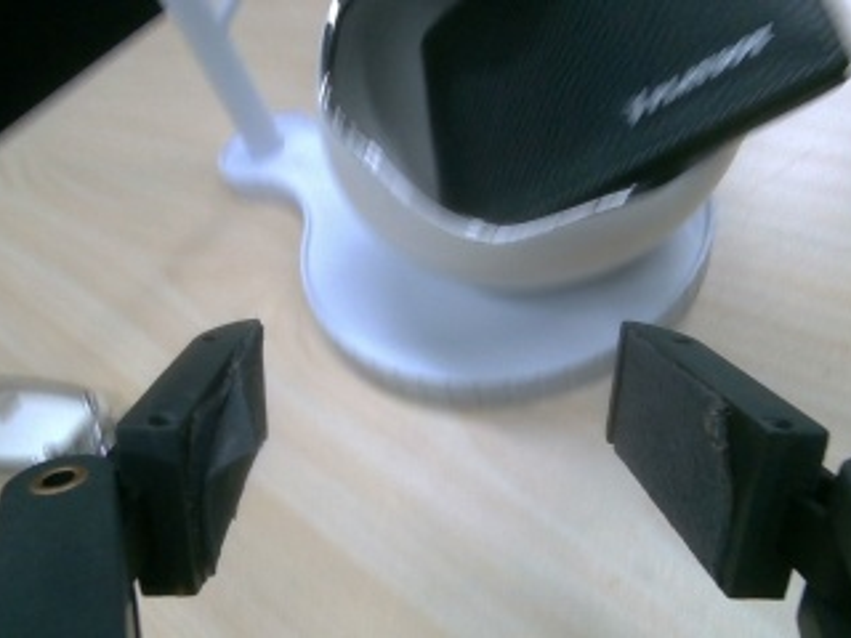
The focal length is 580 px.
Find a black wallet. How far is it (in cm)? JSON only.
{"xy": [591, 91], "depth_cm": 16.1}
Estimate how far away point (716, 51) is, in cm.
14.1
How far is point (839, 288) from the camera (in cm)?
19.9
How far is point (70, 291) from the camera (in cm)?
32.0
